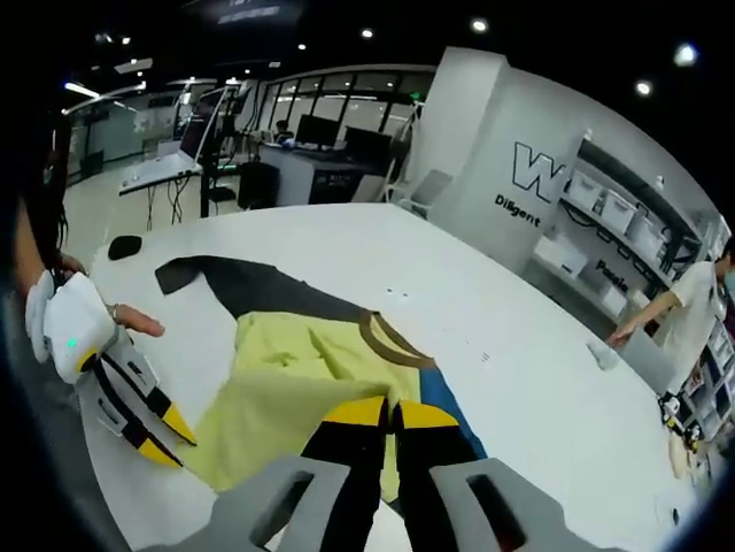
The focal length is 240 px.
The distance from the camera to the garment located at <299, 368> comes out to 272 millimetres.
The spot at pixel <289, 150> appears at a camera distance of 2194 millimetres.
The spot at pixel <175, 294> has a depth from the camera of 292 millimetres.
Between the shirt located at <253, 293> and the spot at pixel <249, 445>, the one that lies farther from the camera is the shirt located at <253, 293>.
